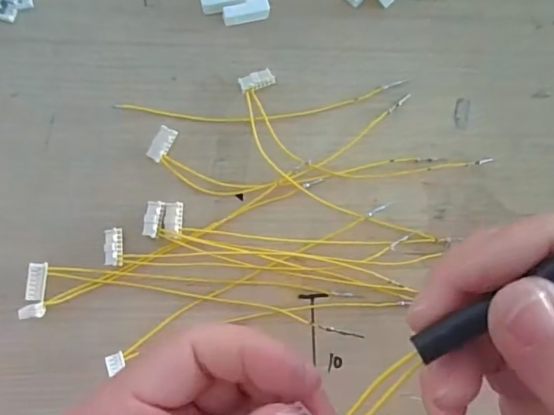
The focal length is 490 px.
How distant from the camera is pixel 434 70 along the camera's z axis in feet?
0.970

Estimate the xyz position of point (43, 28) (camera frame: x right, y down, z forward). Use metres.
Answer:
(-0.134, -0.103, 0.278)

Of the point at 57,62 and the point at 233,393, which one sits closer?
the point at 233,393

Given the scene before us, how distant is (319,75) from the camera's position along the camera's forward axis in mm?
287

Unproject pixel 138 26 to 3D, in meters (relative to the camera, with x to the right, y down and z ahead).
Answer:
(-0.082, -0.107, 0.285)

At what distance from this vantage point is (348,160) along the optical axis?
27.9 cm

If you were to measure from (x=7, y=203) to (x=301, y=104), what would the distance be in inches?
6.77

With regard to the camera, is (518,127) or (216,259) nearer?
(216,259)

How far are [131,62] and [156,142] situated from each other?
0.174 feet

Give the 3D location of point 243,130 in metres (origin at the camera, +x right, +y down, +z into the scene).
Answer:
(-0.019, -0.044, 0.278)

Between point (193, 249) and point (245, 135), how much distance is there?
7.1 centimetres

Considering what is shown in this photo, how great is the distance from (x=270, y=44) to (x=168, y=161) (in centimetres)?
9.3

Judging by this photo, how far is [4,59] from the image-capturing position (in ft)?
0.895

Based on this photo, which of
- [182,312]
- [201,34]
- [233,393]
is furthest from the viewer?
[201,34]

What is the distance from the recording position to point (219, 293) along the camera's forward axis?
26.6 centimetres

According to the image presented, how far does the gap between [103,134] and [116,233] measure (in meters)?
0.057

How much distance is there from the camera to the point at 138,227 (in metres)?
0.264

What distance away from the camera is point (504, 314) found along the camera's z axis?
0.115 meters

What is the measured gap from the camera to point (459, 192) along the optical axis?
0.285 m

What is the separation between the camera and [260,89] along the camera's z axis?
0.280 m

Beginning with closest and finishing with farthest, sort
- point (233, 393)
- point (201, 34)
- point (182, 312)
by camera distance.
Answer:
1. point (233, 393)
2. point (182, 312)
3. point (201, 34)

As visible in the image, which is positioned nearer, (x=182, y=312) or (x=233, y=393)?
(x=233, y=393)

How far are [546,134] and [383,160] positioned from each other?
0.104 metres
